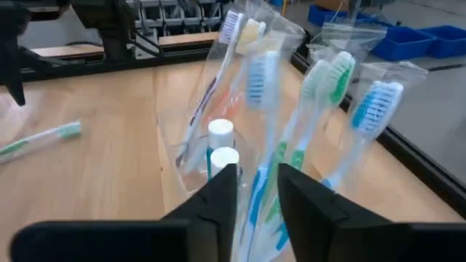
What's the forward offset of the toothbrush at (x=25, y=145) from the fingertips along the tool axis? 19.7 cm
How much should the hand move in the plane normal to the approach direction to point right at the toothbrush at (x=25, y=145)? left 29.9 cm / down 7.4 cm
